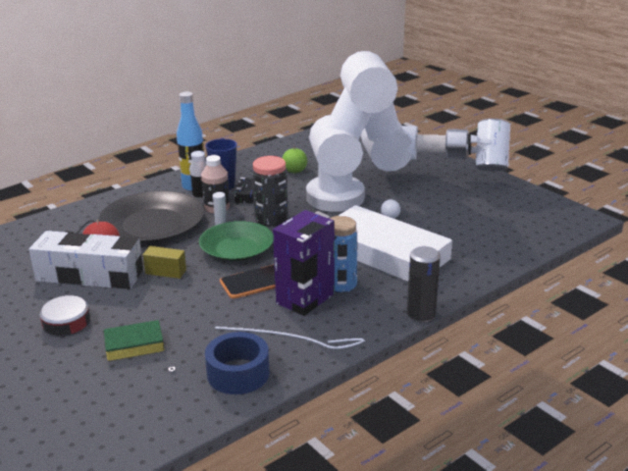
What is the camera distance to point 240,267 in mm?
1631

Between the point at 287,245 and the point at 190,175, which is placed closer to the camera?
the point at 287,245

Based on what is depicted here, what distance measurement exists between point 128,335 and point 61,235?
12.79 inches

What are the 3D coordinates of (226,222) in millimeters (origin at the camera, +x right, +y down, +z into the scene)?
(-192, -29, 1765)

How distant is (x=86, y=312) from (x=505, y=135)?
1.006 metres

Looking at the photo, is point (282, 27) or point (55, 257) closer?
point (55, 257)

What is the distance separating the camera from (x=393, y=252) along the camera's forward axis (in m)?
1.585

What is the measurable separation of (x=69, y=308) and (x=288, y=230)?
1.378ft

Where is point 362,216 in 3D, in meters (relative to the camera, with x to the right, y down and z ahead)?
(0.103, -0.041, 1.717)

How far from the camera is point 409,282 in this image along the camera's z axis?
4.710 ft

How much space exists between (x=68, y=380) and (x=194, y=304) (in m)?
0.282

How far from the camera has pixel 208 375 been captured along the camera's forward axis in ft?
4.299

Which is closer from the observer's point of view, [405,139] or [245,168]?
[405,139]

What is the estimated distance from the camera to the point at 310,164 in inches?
81.03

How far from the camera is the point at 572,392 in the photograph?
260.9 cm

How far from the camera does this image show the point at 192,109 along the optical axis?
186.0 centimetres

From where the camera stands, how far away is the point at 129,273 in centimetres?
155.0
